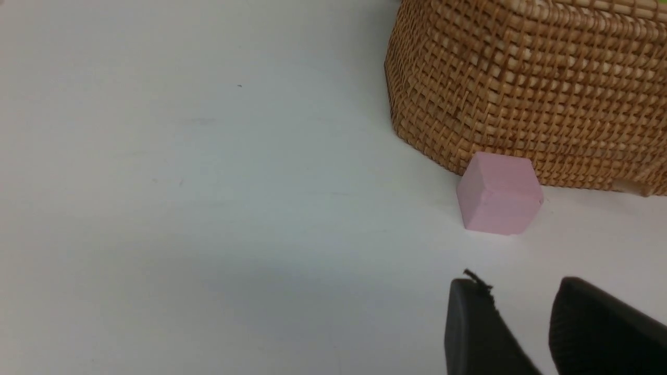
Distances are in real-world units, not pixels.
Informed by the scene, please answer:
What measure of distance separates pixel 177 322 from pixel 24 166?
0.428 feet

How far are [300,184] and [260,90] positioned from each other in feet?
0.321

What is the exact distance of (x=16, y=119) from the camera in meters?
0.281

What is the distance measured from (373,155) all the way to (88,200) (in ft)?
0.568

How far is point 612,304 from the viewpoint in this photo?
0.328ft

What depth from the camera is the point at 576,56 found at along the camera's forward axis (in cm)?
25.4

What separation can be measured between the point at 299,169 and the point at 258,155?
0.028 metres

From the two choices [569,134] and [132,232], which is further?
[569,134]

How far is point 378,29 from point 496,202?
245 mm

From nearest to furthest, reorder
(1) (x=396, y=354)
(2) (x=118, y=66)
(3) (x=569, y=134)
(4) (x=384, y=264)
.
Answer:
(1) (x=396, y=354)
(4) (x=384, y=264)
(3) (x=569, y=134)
(2) (x=118, y=66)

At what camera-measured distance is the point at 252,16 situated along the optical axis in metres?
0.419

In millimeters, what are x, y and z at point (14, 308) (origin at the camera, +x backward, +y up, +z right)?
(-204, -50, -139)

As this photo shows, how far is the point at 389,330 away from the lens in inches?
9.04

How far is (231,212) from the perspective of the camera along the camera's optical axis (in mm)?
262

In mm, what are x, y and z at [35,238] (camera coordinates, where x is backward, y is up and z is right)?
(-229, -22, -146)

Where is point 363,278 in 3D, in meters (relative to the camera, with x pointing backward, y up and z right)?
(-0.247, -0.045, 0.014)

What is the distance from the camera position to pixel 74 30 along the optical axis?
0.355m

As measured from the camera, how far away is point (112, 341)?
0.662 ft

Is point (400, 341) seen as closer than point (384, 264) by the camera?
Yes

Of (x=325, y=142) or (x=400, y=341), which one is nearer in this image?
(x=400, y=341)

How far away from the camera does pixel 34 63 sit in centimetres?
32.0

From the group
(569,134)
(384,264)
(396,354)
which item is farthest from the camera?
(569,134)

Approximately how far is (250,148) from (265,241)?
0.075 metres
